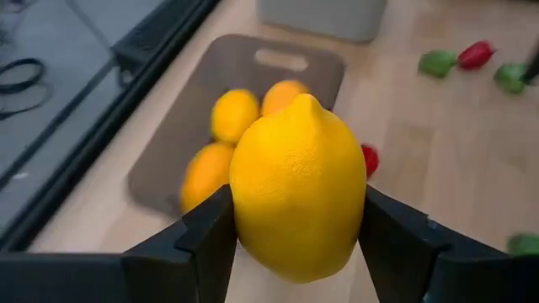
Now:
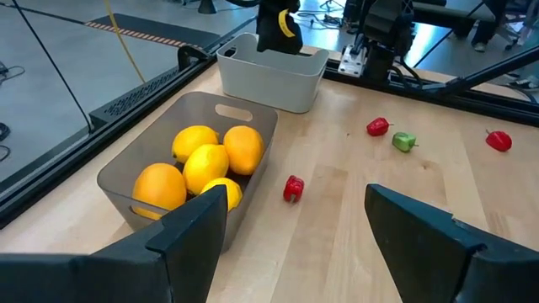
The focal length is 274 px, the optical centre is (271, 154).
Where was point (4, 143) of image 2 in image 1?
[45, 80]
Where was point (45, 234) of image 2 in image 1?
[91, 231]
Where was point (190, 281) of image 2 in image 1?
on the gripper
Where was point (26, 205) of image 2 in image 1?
[66, 198]
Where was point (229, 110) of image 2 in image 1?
[275, 57]
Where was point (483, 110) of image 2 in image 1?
out of view
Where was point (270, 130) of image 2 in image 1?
[333, 86]
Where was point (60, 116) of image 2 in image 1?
[87, 46]
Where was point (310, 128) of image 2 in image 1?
[378, 65]
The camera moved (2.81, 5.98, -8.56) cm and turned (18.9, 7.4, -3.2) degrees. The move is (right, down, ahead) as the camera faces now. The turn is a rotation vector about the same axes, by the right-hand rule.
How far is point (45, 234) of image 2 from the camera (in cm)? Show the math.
In image 1: (91, 231)
Lens distortion: small
Corrected for the turn = (91, 231) rotated by (-18.9, -7.4, 3.2) degrees = (-12, 345)
Disparity in y = 345 − 234 = 111 px
Pixels from centre = 345 − 154 = 191 px
Depth = (focal length × move down − pixels from centre × move ahead) ÷ disparity = (274 × 5.98 − 191 × (-8.56)) ÷ 111 = (1638.52 − (-1634.96)) ÷ 111 = 3273.48 ÷ 111 = 29.5 cm
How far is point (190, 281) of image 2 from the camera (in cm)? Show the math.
In image 1: it moves with the camera, so can't triangulate
Estimated depth ≈ 7.3 cm
